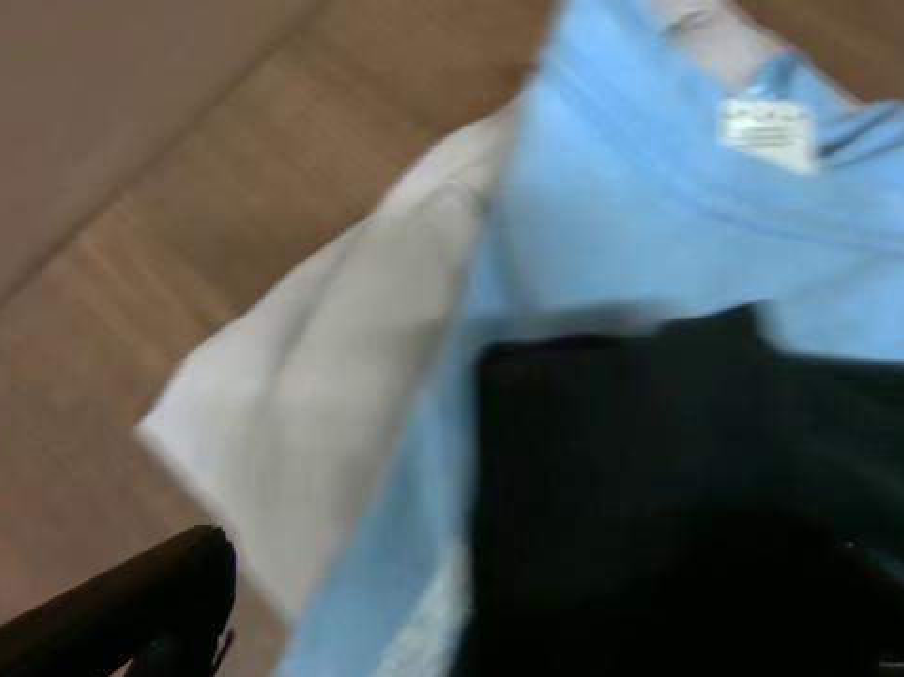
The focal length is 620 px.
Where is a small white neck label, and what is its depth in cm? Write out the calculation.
Pixel: (767, 126)
Edges: (720, 136), (815, 136)
Size in pixels = 815 - 720 = 95 px
True size ≈ 2.9 cm
Distance from the camera = focal length · true size / size in pixels = 620 · 2.9 / 95 = 18.9 cm
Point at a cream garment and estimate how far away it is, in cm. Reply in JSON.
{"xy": [273, 425], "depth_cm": 19.1}
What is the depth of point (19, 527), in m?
0.236
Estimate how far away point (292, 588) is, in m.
0.181
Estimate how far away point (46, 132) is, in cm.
26.2
